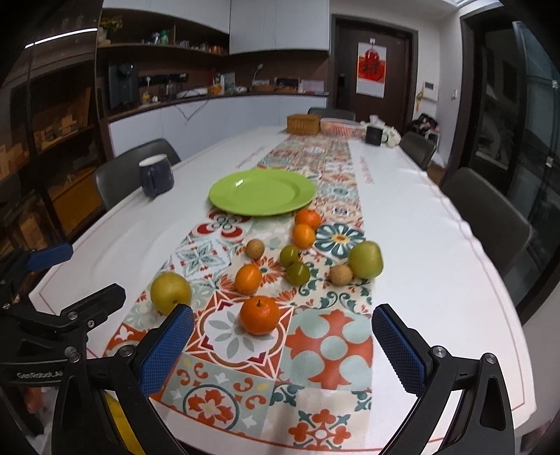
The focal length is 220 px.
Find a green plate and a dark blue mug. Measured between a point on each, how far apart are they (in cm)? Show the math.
Green plate: pixel (255, 191), depth: about 45.2 cm
Dark blue mug: pixel (156, 173), depth: about 43.4 cm
Gap across the image: about 25.0 cm
Depth gap = 45.2 - 43.4 = 1.8 cm
Straight-line distance = sqrt(gap across the image^2 + depth gap^2) = sqrt(25.0^2 + 1.8^2) = 25.1 cm
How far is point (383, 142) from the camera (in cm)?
96.3
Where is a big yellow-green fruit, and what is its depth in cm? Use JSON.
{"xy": [170, 289], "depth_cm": 19.8}
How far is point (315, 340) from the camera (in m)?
0.203
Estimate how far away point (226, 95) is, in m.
1.605
